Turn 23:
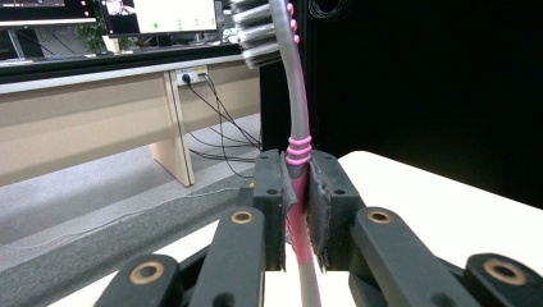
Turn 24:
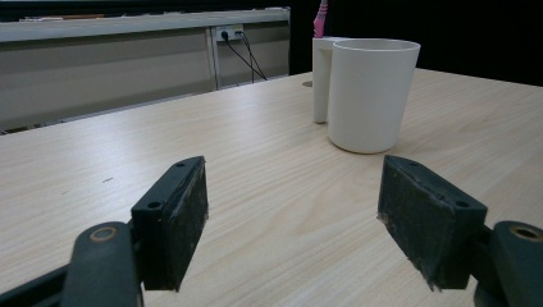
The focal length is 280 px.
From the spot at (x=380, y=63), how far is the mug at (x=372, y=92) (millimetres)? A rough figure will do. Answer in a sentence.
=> That's roughly 26 millimeters.
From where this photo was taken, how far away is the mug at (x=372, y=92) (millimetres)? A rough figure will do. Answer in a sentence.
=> It's about 240 millimeters away.
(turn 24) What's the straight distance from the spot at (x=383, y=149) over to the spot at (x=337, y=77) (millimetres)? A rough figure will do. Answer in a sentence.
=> My estimate is 83 millimeters.
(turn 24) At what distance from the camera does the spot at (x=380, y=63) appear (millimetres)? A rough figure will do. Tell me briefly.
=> 226 millimeters.
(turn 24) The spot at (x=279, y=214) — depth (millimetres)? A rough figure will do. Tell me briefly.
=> About 200 millimeters.
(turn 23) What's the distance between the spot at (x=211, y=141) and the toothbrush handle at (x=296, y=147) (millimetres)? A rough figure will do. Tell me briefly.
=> Around 2200 millimeters.
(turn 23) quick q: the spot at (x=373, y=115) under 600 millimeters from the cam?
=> No
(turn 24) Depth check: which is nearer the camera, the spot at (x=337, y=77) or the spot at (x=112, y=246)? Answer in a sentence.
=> It looks like the spot at (x=112, y=246) is nearer.
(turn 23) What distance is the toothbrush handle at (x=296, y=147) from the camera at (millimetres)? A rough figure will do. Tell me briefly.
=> Around 92 millimeters.
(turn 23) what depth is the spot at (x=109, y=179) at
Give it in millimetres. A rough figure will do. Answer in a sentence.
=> I'd say 1884 millimeters.
